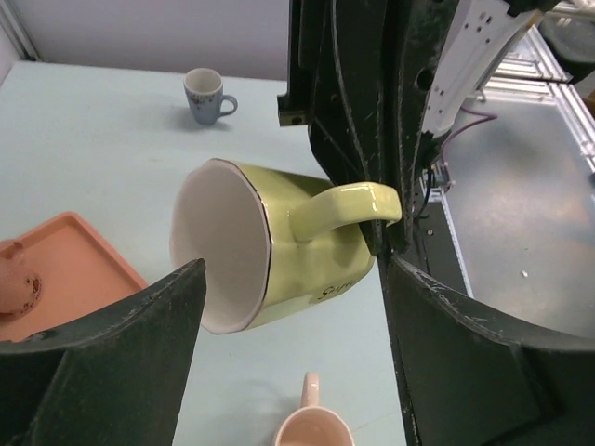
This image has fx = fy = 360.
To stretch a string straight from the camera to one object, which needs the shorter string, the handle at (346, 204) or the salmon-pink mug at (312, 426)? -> The handle.
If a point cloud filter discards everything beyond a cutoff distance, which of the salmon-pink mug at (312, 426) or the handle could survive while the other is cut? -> The handle.
